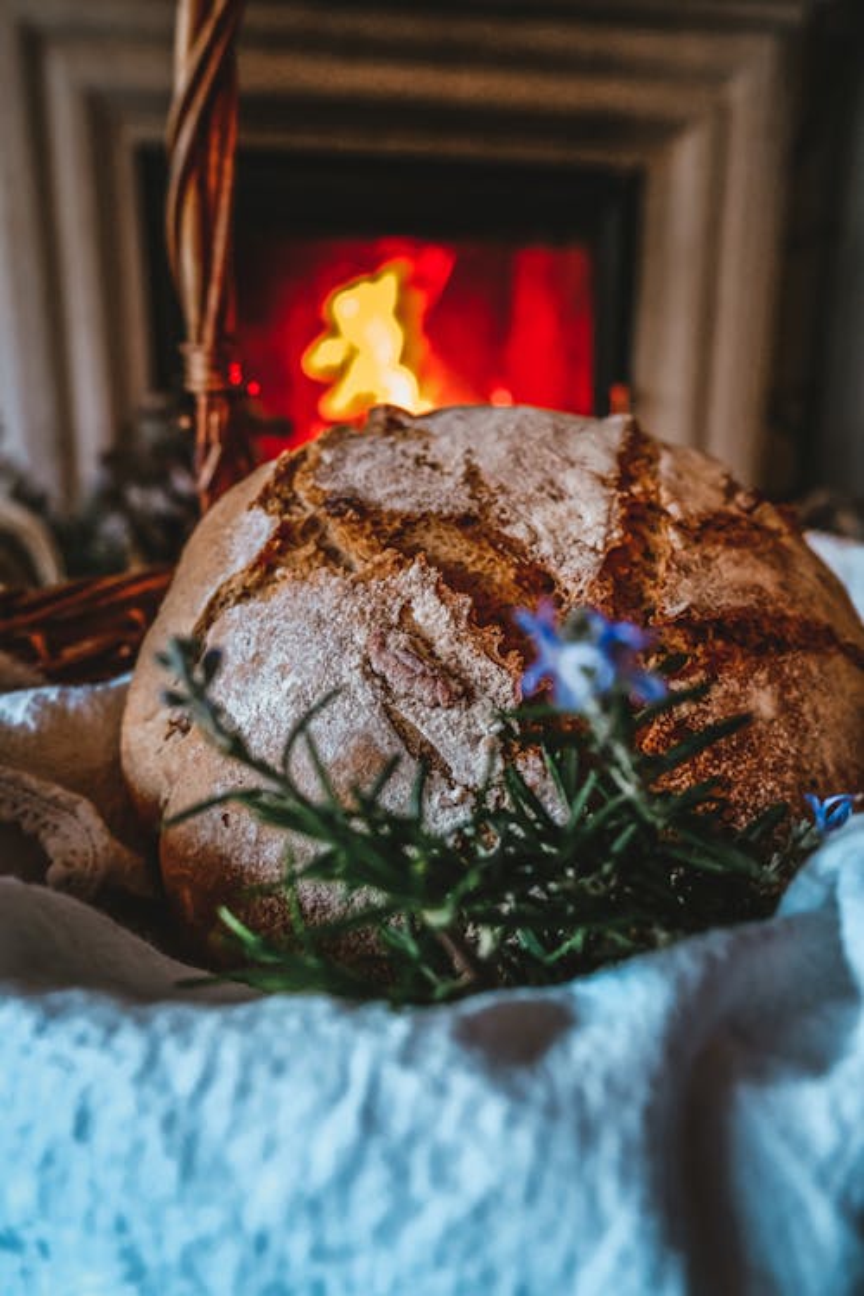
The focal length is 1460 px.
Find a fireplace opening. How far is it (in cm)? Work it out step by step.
Pixel: (413, 285)
Endpoints: (151, 289), (631, 282)
Span in the image = √((631 − 151)² + (289 − 282)²) = 480 px
Physical span ≈ 67.2 cm
Distance from the camera = focal length × physical span ÷ span in the image = 1460 × 67.2 ÷ 480 = 204.4 cm
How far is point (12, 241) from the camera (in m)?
1.87
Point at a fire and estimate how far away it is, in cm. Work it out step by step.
Pixel: (367, 348)
Endpoints: (355, 417), (382, 266)
Span in the image = √((382 − 355)² + (417 − 266)²) = 153 px
Physical span ≈ 21.3 cm
Distance from the camera = focal length × physical span ÷ span in the image = 1460 × 21.3 ÷ 153 = 203.3 cm
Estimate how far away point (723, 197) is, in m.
1.99
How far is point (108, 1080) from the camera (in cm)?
85.4
